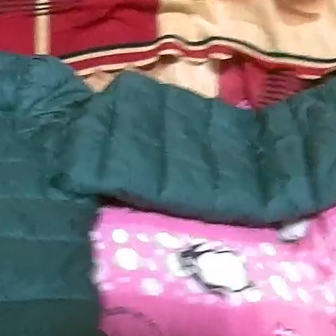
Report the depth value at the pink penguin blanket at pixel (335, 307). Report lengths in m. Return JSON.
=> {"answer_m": 0.252}
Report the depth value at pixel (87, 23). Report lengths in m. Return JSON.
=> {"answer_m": 0.413}
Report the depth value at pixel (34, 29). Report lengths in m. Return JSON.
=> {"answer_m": 0.404}
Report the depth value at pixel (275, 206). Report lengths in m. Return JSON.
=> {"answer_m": 0.294}
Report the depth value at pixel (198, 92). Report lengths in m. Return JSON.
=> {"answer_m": 0.431}
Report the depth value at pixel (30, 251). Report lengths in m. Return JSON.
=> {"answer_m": 0.193}
